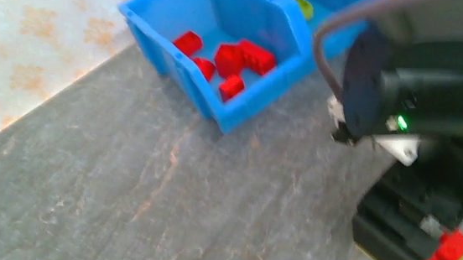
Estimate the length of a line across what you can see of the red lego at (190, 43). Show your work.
Actual size ≈ 3.4 cm
Opposite edges: (182, 35), (196, 50)
Size in pixels = √((196 - 182)² + (50 - 35)²) = 21 px
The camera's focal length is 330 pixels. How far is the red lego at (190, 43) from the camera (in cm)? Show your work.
Depth = focal length × actual size / size in pixels = 330 × 3.4 / 21 = 53.4 cm
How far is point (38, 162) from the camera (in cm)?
49.4
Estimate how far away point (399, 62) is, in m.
0.14
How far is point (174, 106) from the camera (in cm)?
50.4
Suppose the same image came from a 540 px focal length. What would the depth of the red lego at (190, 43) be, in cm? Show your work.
Depth = focal length × actual size / size in pixels = 540 × 3.4 / 21 = 87.4 cm
